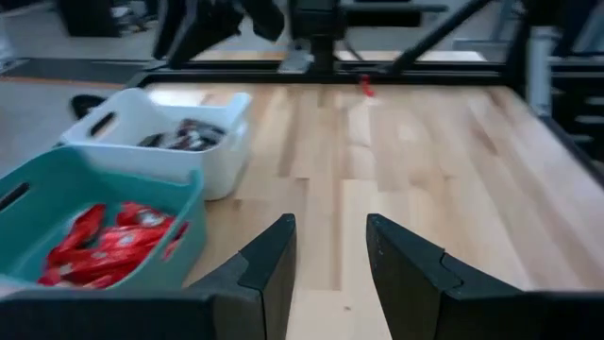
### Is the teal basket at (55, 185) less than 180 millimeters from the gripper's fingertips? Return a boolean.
False

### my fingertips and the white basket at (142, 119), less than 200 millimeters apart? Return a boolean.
False

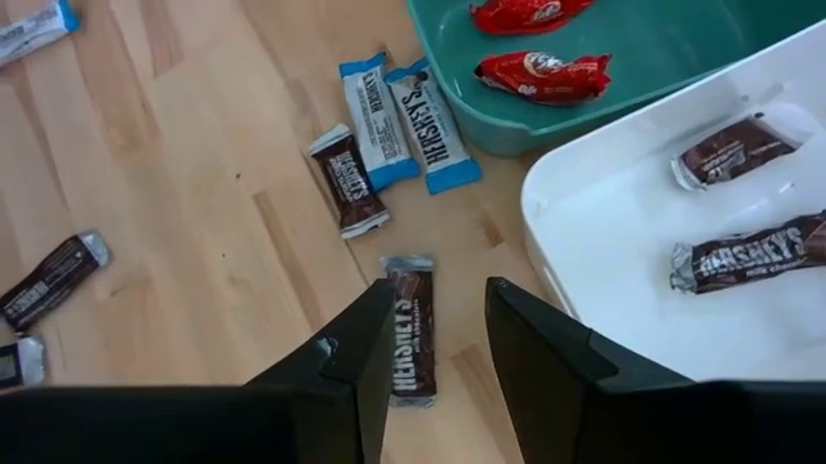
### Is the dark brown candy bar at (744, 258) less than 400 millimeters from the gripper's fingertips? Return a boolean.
True

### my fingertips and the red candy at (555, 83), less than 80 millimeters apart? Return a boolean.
False

